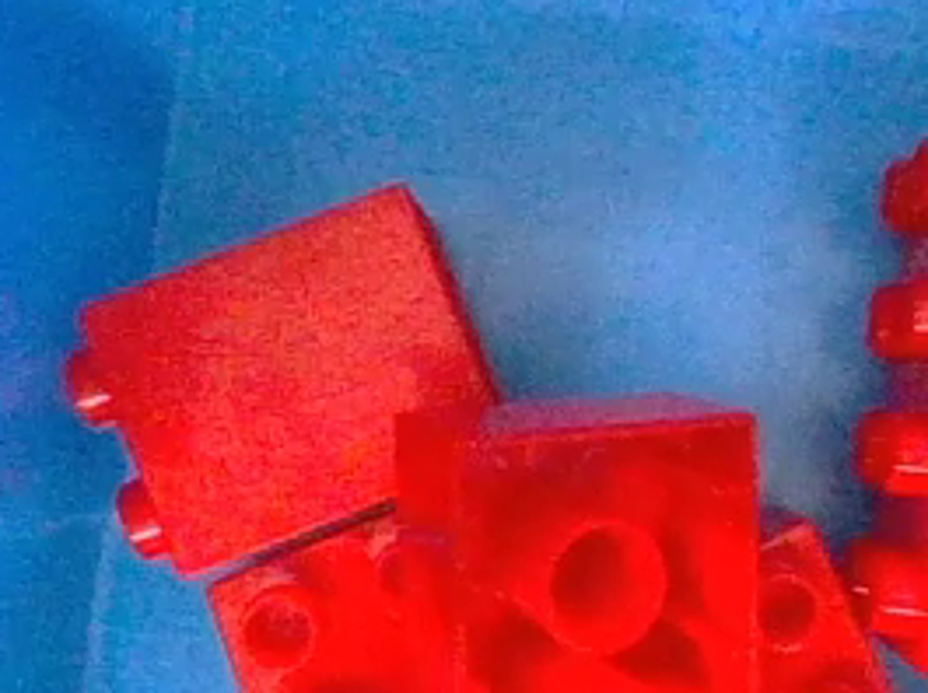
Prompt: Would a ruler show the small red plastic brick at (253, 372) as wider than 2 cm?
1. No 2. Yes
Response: 2. Yes

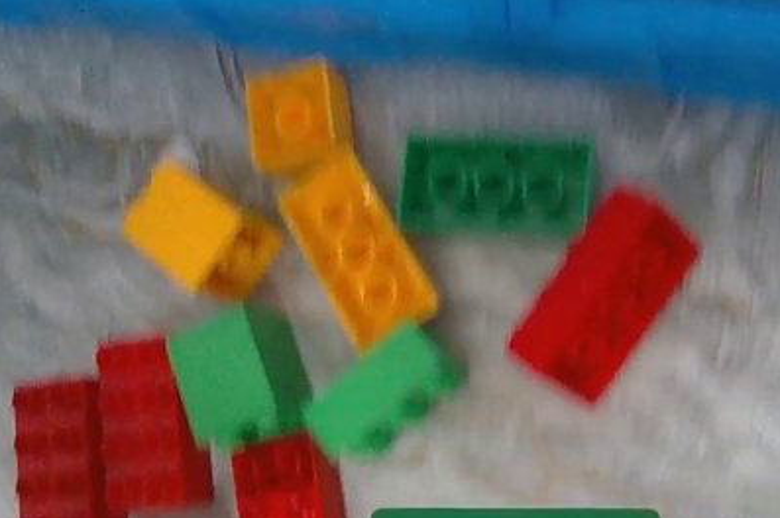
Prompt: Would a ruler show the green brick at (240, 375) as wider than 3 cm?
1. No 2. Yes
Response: 2. Yes

